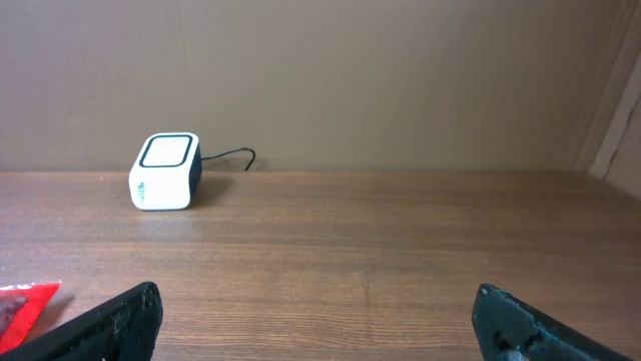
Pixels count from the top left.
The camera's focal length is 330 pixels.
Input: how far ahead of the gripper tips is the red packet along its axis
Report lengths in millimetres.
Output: 158 mm
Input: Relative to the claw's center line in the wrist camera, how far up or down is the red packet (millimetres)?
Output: 160 mm down
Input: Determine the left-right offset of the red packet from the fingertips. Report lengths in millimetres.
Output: 279 mm left
